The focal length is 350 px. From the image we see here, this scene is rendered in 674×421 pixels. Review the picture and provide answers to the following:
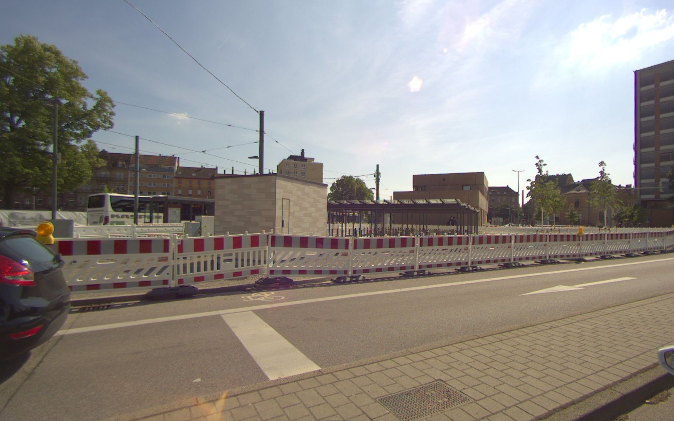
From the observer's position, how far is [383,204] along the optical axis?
21.2 meters

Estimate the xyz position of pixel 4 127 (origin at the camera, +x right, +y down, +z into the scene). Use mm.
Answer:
(-34806, -8589, 35935)

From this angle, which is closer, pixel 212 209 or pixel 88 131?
pixel 212 209

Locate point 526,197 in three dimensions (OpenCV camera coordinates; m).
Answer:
(13.28, -1.06, 24.59)

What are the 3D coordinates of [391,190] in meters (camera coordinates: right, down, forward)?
(5.88, -2.46, 39.33)

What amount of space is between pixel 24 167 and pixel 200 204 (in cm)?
2131

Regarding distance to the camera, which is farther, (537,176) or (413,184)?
(413,184)

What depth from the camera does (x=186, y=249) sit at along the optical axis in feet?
22.9

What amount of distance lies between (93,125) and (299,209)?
44566 mm

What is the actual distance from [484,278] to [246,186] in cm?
793

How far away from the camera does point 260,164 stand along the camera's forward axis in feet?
61.4

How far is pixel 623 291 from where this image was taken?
6917 millimetres

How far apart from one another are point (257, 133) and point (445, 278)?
1355 centimetres

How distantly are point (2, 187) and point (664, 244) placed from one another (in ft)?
191

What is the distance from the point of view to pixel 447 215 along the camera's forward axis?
36845 mm

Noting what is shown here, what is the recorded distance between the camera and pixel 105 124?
45.3 m

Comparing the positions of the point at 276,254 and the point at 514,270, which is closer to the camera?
the point at 514,270

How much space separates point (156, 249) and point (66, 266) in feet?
11.3

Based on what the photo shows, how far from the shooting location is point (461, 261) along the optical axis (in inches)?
423

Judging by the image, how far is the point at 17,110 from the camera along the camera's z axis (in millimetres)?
37645

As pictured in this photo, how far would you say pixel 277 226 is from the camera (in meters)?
11.7

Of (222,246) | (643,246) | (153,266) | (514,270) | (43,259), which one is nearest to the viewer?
(43,259)

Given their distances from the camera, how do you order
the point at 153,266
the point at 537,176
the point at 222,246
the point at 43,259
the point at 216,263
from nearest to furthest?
the point at 43,259 < the point at 222,246 < the point at 153,266 < the point at 216,263 < the point at 537,176
